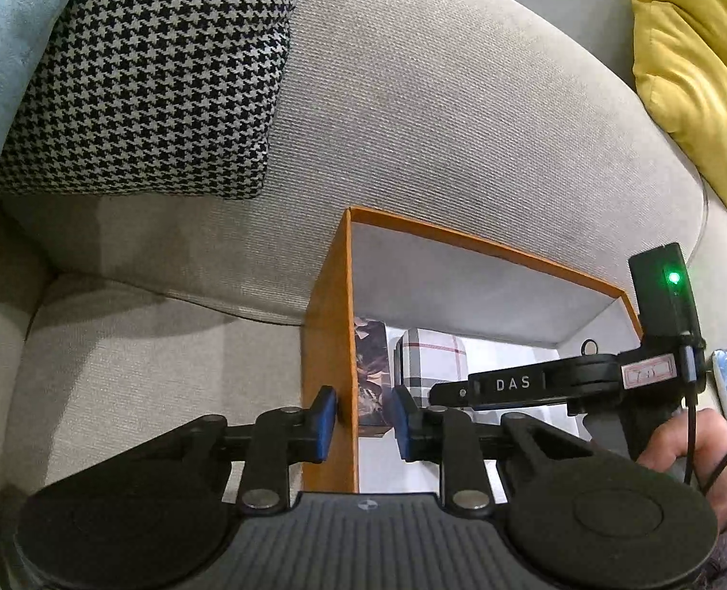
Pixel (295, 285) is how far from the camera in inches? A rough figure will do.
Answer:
10 inches.
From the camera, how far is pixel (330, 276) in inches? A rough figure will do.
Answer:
9 inches.
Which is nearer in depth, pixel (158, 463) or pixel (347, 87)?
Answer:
Pixel (158, 463).
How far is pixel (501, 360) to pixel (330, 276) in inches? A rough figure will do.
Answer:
8 inches.
